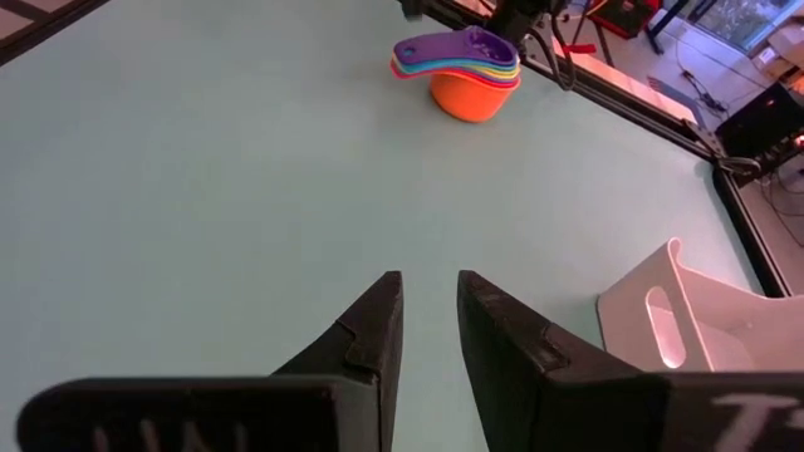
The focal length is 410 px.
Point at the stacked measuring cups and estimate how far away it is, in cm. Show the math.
Pixel: (459, 69)
Edges: (421, 35), (507, 98)
Size in pixels = √((507 - 421)² + (98 - 35)²) = 107 px
Actual size ≈ 10.6 cm
Depth = focal length × actual size / size in pixels = 410 × 10.6 / 107 = 40.6 cm
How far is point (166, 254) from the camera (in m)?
0.245
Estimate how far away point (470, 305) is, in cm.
9.1
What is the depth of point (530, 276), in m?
0.347
